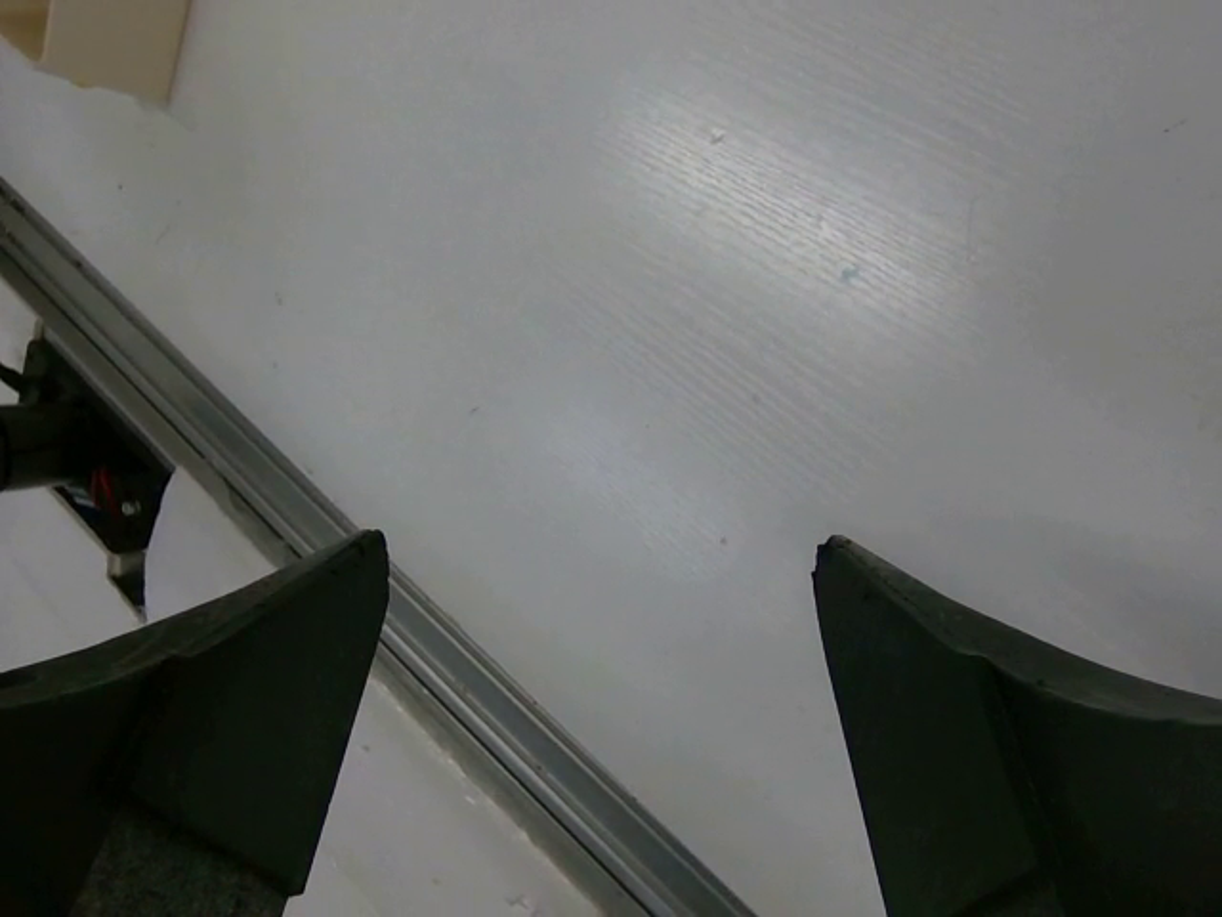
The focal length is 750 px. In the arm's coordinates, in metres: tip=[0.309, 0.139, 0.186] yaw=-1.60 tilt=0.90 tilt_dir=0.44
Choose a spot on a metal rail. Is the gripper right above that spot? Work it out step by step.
Metal rail: pixel (631, 864)
Spot straight below the gripper: (828, 466)
Error right in the picture ≈ -0.093 m
Error up in the picture ≈ -0.205 m
Picture right, in the arm's axes = (cos(yaw), sin(yaw)) = (cos(-1.60), sin(-1.60)) = (-0.029, -1.000)
Picture up, in the arm's axes = (-sin(yaw), cos(yaw)) = (1.000, -0.029)
Move = error right × picture right + error up × picture up = -0.093 × (-0.029, -1.000) + (-0.205) × (1.000, -0.029) = (-0.202, 0.099) m
Goal = tip + move = (0.309, 0.139) + (-0.202, 0.099) = (0.107, 0.238) m
Distance to move = √((-0.202)² + 0.099²) = 0.225 m
Lined up (within 0.02 m)? 0.225 ≥ 0.02, so no
